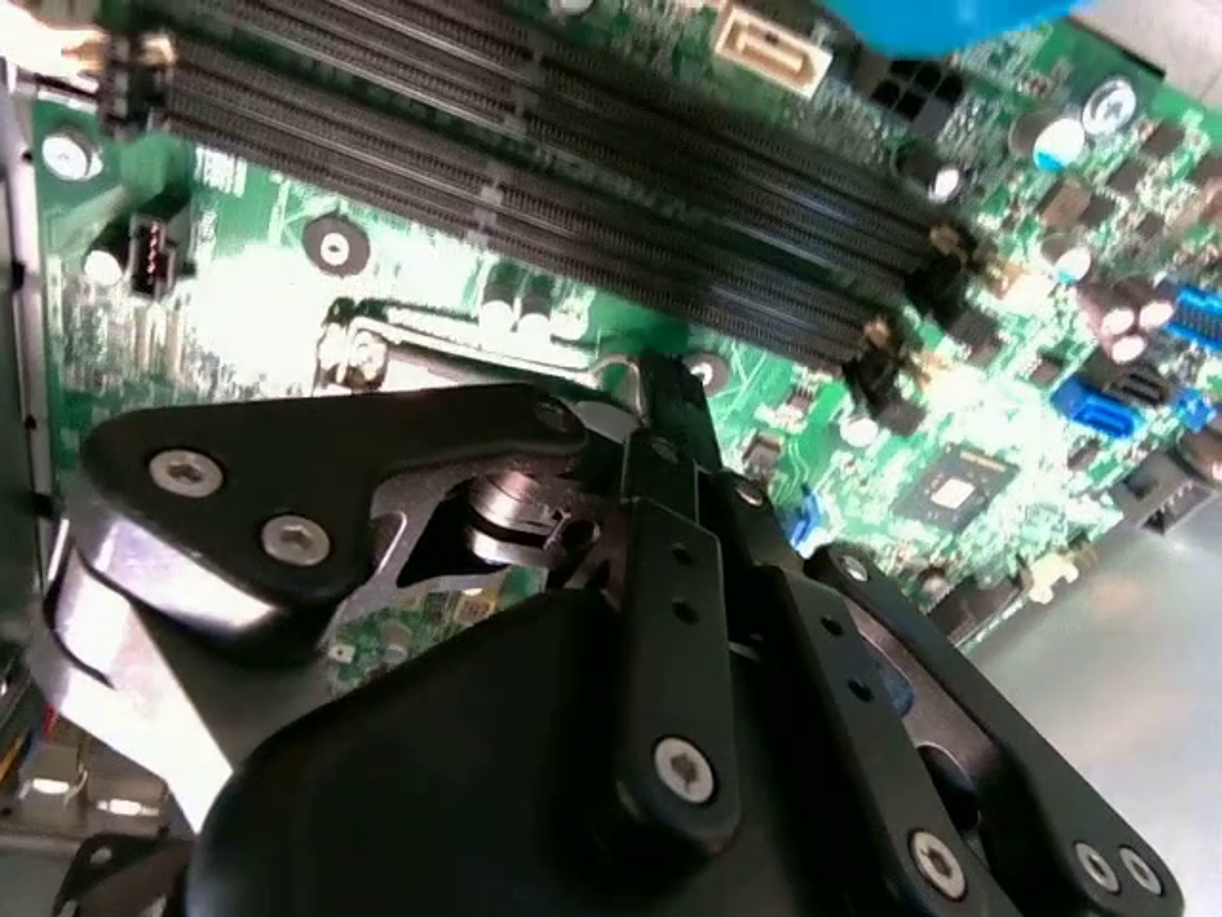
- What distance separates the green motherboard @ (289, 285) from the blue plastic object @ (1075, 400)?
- approximately 16.0 centimetres
